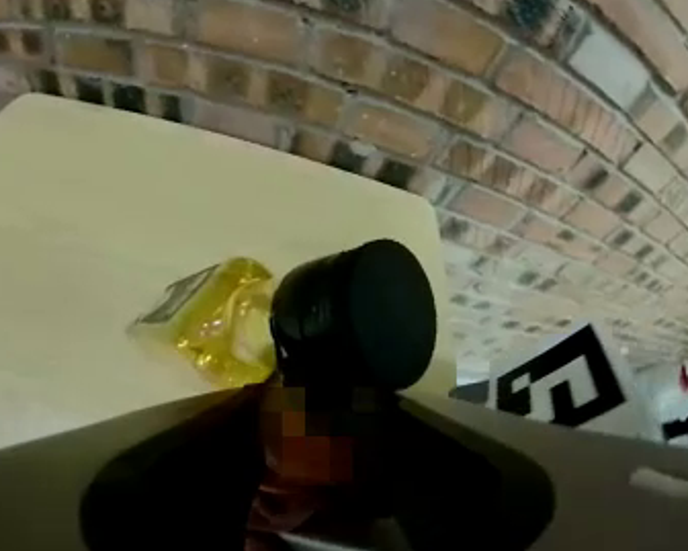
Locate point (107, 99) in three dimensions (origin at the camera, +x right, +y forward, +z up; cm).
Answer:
(-29.9, 28.9, 22.1)

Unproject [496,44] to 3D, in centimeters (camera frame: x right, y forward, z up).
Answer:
(15.5, 24.1, 22.1)

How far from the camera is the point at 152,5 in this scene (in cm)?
20.4

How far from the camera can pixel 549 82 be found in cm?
26.7

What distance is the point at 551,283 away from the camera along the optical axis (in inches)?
23.94

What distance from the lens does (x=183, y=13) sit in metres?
0.216

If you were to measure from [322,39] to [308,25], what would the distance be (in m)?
0.020

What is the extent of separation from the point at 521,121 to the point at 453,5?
0.158m

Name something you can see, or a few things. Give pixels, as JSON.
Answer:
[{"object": "pale wooden table", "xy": [23, 281]}, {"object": "black cap", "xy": [353, 314]}, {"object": "yellow cloth", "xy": [213, 318]}]

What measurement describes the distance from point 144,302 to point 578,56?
0.478m

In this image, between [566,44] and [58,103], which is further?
[58,103]

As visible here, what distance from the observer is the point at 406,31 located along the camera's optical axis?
0.240 meters

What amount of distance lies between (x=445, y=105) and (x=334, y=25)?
14.6 cm

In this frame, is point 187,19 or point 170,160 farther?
point 170,160

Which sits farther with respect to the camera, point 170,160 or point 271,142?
point 271,142

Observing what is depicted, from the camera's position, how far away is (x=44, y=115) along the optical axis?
0.828 feet

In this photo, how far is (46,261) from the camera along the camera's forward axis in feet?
0.645

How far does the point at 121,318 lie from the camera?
0.682ft
